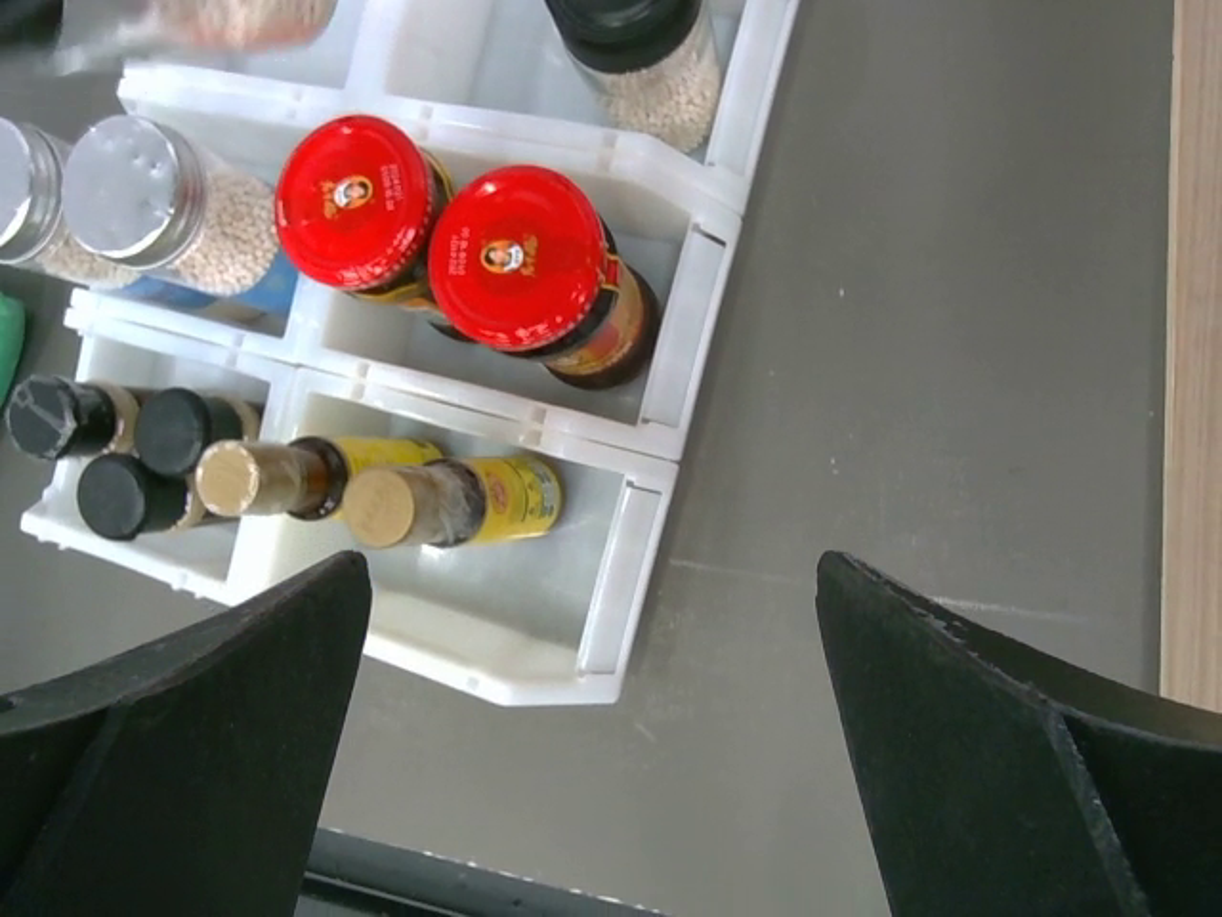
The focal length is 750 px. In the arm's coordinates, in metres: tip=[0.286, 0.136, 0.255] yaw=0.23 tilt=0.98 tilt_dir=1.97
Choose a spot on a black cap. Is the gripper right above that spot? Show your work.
Black cap: at (125, 501)
Where the gripper would land: (712, 543)
Error right in the picture ≈ -0.255 m
Error up in the picture ≈ 0.020 m
Picture right, in the arm's axes = (cos(yaw), sin(yaw)) = (cos(0.23), sin(0.23)) = (0.974, 0.228)
Picture up, in the arm's axes = (-sin(yaw), cos(yaw)) = (-0.228, 0.974)
Move = error right · picture right + error up · picture up = -0.255 · (0.974, 0.228) + 0.020 · (-0.228, 0.974) = (-0.253, -0.039) m
New position = tip + move = (0.286, 0.136) + (-0.253, -0.039) = (0.033, 0.097) m
Distance to move = √((-0.253)² + (-0.039)²) = 0.256 m
Lined up (within 0.02 m)? 0.256 ≥ 0.02, so no
